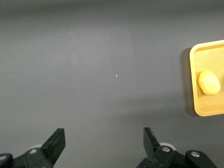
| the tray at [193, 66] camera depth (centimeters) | 48 |
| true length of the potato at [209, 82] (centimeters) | 8 |
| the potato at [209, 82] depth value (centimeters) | 44 |
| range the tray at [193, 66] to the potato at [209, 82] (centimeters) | 8 |
